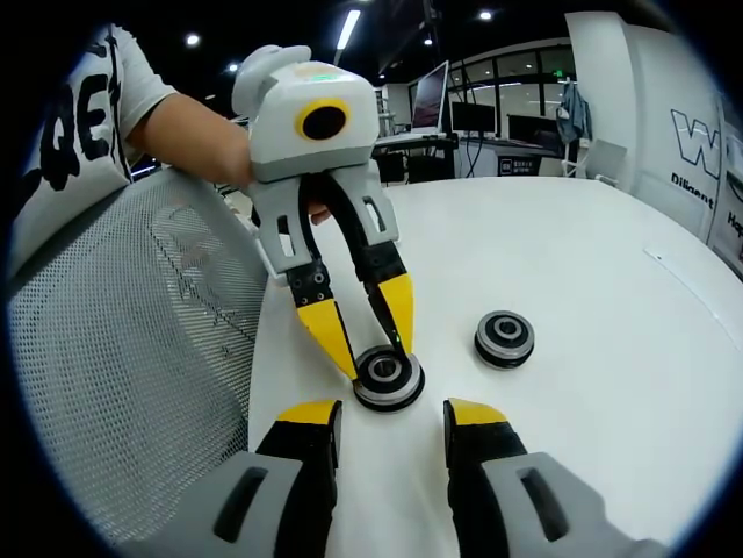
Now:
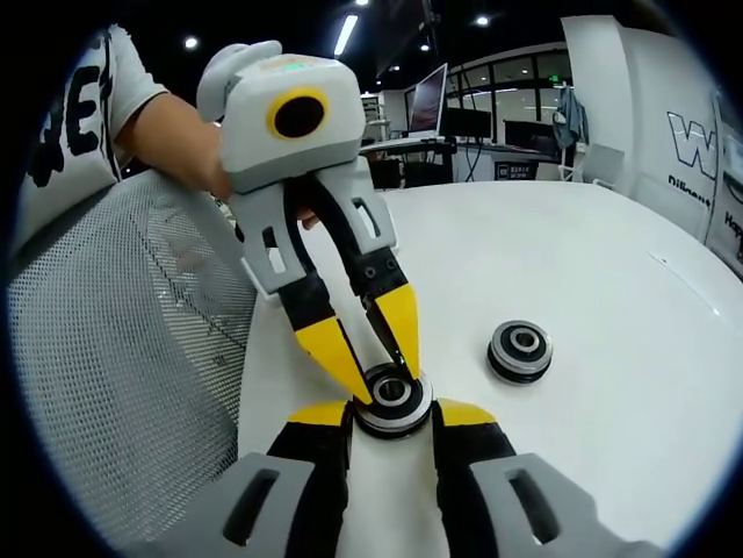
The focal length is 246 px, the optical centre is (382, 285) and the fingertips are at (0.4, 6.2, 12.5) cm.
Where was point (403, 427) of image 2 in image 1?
[393, 401]
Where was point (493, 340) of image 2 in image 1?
[479, 327]
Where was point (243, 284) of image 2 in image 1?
[248, 275]
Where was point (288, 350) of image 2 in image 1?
[293, 330]
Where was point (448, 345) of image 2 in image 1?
[439, 331]
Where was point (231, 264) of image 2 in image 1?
[238, 256]
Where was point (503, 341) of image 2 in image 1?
[487, 328]
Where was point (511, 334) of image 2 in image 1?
[495, 322]
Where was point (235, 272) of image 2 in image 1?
[241, 263]
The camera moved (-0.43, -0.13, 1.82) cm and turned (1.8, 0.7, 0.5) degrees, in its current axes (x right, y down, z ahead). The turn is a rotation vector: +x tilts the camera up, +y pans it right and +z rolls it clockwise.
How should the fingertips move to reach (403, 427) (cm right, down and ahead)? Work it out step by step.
Match in image 1: (393, 401)
Lens distortion: too large to triangulate
Depth ~ 10.4 cm
Right of the camera ~ 1.0 cm
Down from the camera ~ 6.9 cm
From the fingertips = (right, down, depth) - fingertips = (1.0, 6.9, 10.4) - (0.4, 6.2, 12.5) = (0.6, 0.7, -2.1) cm
Would closing now pinch that exact spot? yes
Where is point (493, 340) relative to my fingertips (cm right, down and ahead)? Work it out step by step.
Match in image 1: (479, 327)
Lens distortion: too large to triangulate
Depth ~ 13.7 cm
Right of the camera ~ 6.8 cm
Down from the camera ~ 3.3 cm
From the fingertips = (right, down, depth) - fingertips = (6.8, 3.3, 13.7) - (0.4, 6.2, 12.5) = (6.4, -2.9, 1.2) cm
Would closing now pinch that exact spot? no
